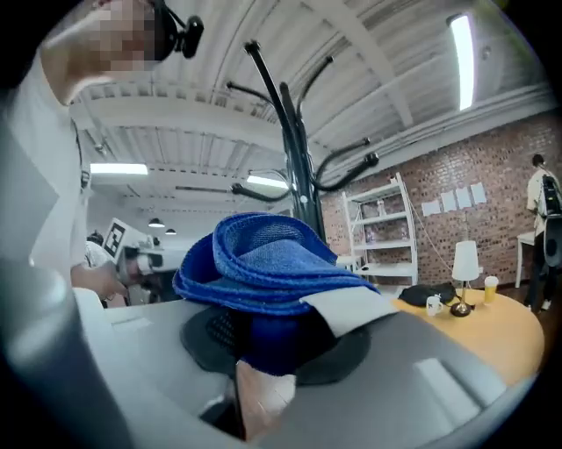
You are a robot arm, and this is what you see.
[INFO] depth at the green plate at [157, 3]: can't see any green plate
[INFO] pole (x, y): [299, 167]
